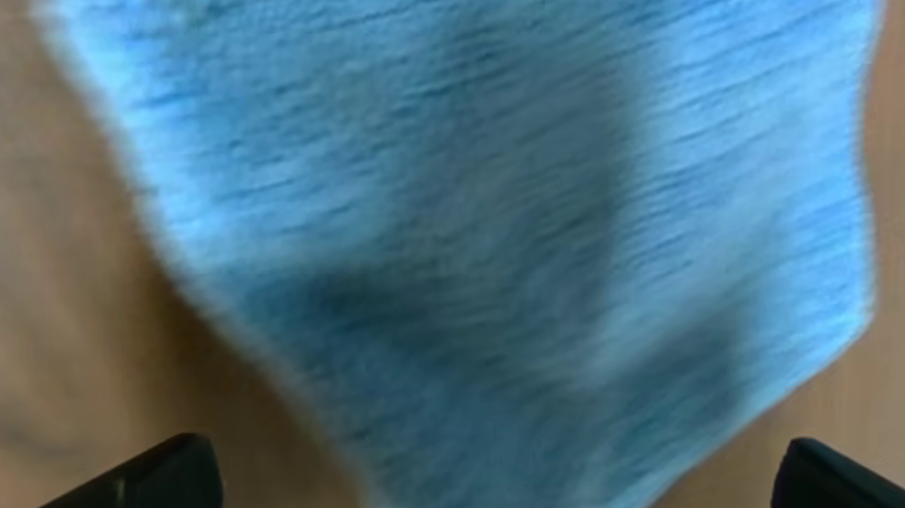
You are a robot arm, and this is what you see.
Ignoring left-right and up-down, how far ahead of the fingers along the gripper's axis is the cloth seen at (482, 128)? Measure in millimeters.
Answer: Approximately 33 millimeters
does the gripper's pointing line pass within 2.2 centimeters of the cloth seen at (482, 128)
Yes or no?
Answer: No
